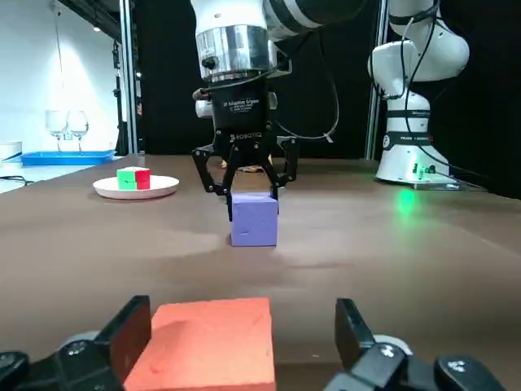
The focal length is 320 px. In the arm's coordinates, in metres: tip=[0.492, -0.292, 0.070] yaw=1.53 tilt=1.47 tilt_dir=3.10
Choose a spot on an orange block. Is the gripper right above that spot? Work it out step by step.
Orange block: pixel (208, 347)
Spot straight below the gripper: (245, 317)
Offset right in the picture ≈ -0.014 m
Offset up in the picture ≈ -0.023 m
Picture right, in the arm's axes = (cos(yaw), sin(yaw)) = (cos(1.53), sin(1.53)) = (0.041, 0.999)
Picture up, in the arm's axes = (-sin(yaw), cos(yaw)) = (-0.999, 0.041)
Move = offset right · picture right + offset up · picture up = -0.014 · (0.041, 0.999) + (-0.023) · (-0.999, 0.041) = (0.022, -0.015) m
New position = tip + move = (0.492, -0.292) + (0.022, -0.015) = (0.514, -0.307) m
Distance to move = √(0.022² + (-0.015)²) = 0.027 m
Lined up (within 0.02 m)? 0.027 ≥ 0.02, so no
